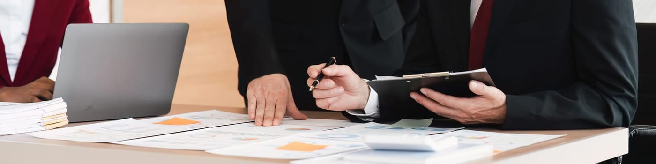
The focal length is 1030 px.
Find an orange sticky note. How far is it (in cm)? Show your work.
Position in the image: (301, 147)
Opposite edges: (278, 147), (327, 145)
Size in the image = sqrt((327 - 278)^2 + (147 - 145)^2) = 49 px
Real size: about 9.3 cm
Distance = focal length * real size / size in the image = 1030 * 9.3 / 49 = 195.5 cm
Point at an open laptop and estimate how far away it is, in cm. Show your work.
Position in the image: (119, 69)
Opposite edges: (55, 87), (183, 49)
Size in the image = sqrt((183 - 55)^2 + (87 - 49)^2) = 134 px
Real size: about 32.5 cm
Distance = focal length * real size / size in the image = 1030 * 32.5 / 134 = 249.8 cm
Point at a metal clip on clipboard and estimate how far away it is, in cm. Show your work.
Position in the image: (427, 75)
Opposite edges: (402, 77), (452, 72)
Size in the image = sqrt((452 - 402)^2 + (77 - 72)^2) = 50 px
Real size: about 10.6 cm
Distance = focal length * real size / size in the image = 1030 * 10.6 / 50 = 218.4 cm
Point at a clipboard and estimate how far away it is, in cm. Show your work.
Position in the image: (432, 83)
Opposite edges: (369, 85), (491, 78)
Size in the image = sqrt((491 - 369)^2 + (85 - 78)^2) = 122 px
Real size: about 26.6 cm
Distance = focal length * real size / size in the image = 1030 * 26.6 / 122 = 224.6 cm
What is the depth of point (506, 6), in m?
2.42
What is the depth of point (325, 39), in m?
3.02
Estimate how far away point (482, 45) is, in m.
2.49
